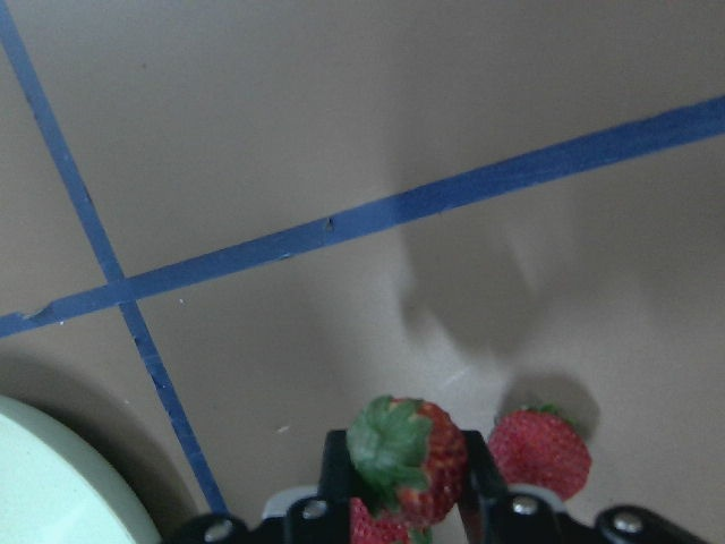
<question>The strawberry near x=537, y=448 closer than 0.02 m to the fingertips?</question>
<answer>no</answer>
